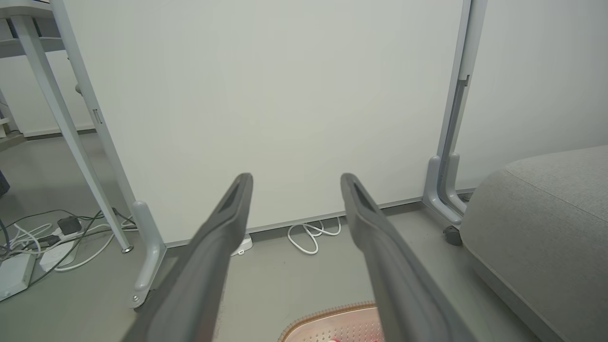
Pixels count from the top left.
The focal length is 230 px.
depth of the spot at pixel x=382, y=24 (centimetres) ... 59
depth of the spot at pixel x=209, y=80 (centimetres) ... 57
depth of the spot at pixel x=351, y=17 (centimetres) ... 57
